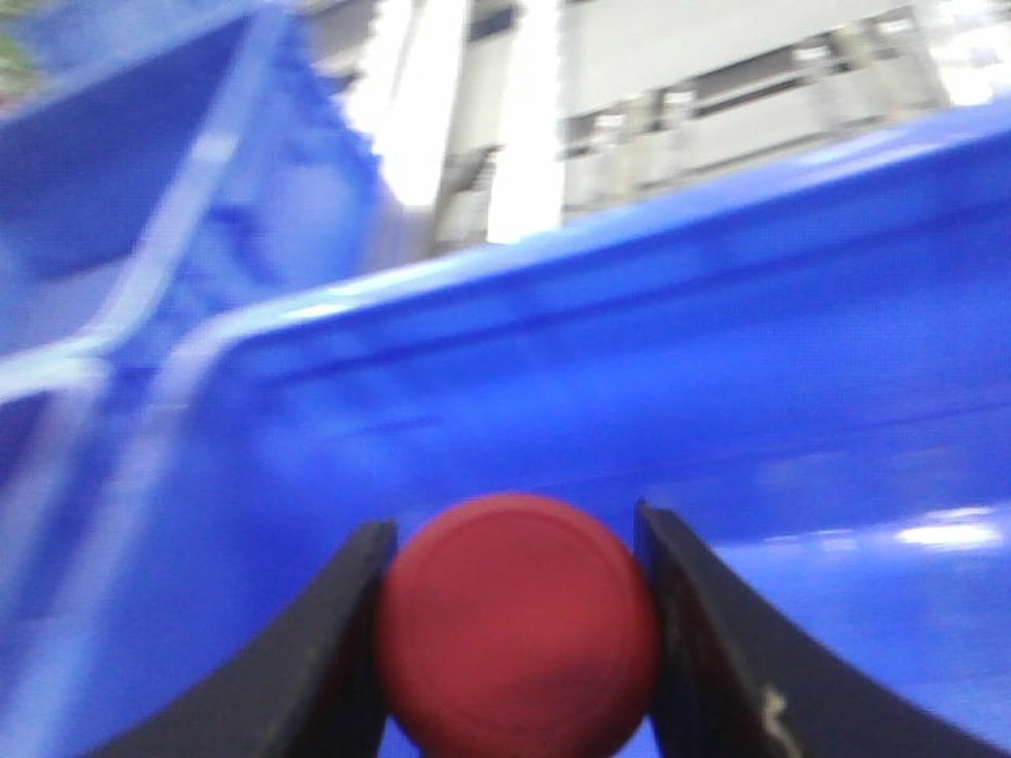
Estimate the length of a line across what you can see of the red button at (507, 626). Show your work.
Real span ≈ 3.4 cm
Edges: (378, 626), (657, 626)
Span in the image = 657 - 378 = 279 px
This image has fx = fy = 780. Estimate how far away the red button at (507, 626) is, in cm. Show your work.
Distance = focal length * real span / span in the image = 780 * 3.4 / 279 = 9.5 cm
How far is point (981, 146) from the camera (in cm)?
23.0
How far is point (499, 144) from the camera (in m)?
0.670
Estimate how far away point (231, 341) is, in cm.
32.2
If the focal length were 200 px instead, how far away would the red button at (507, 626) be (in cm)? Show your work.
Distance = focal length * real span / span in the image = 200 * 3.4 / 279 = 2.4 cm
